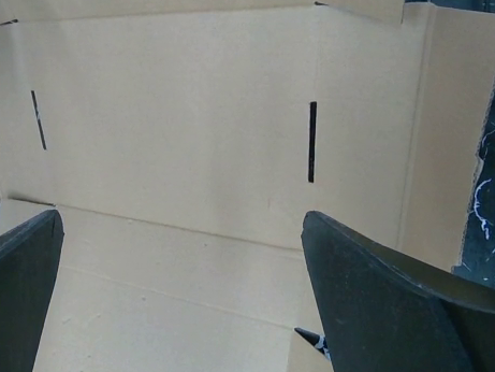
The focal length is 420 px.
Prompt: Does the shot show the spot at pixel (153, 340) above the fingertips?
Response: No.

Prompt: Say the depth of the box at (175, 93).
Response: 32.2 centimetres.

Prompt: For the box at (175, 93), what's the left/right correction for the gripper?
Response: Left by 0.5 centimetres.

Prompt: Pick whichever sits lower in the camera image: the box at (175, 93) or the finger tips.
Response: The finger tips.

